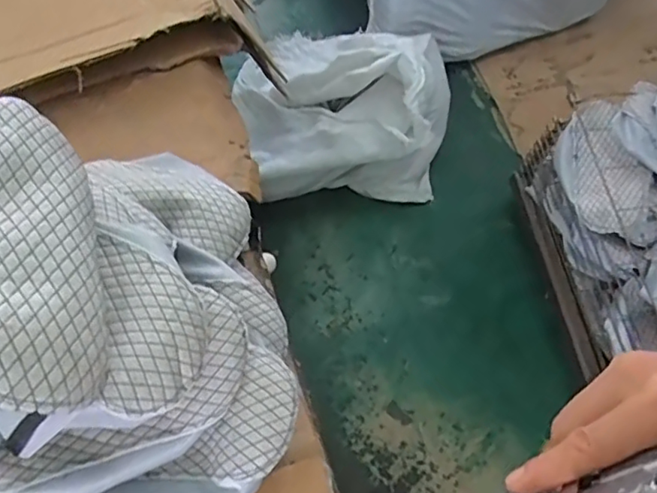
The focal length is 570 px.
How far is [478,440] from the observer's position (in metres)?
1.396

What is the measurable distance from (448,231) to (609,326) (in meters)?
0.504

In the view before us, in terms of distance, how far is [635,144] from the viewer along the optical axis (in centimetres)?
124.8

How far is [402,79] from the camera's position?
4.960 ft

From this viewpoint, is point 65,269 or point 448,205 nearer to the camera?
point 65,269

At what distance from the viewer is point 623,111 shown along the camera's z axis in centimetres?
124.9

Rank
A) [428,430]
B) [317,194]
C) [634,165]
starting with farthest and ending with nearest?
[317,194] > [428,430] > [634,165]

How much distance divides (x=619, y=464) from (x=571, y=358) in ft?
4.039

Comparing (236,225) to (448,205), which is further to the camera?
(448,205)

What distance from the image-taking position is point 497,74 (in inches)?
74.65

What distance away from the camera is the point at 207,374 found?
0.585 m

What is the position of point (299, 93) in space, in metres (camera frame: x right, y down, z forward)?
(-0.082, -0.438, 1.633)

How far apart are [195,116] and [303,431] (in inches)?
21.59

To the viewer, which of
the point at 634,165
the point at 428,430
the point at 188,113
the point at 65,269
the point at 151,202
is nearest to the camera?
the point at 65,269

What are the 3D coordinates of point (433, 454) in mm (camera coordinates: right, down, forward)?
(256, 506, 1388)

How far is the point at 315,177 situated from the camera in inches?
62.71

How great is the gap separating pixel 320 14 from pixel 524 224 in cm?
127.0

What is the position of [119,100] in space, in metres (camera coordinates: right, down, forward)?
(-0.345, -0.241, 0.938)

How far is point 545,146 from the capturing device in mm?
1436

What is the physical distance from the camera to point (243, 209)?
30.82 inches

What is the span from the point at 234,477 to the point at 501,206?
4.274 ft

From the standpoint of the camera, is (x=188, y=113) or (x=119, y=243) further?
(x=188, y=113)

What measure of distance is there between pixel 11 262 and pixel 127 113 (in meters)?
0.511
